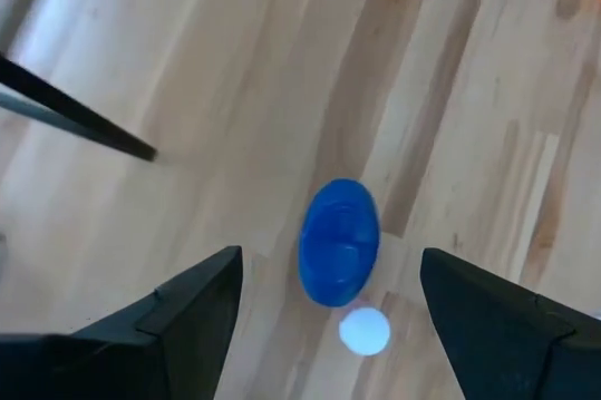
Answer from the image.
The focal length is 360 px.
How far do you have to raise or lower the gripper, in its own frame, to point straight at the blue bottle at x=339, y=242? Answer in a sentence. Go 2.6 centimetres down.
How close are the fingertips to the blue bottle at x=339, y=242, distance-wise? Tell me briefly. Roughly 7.3 centimetres.
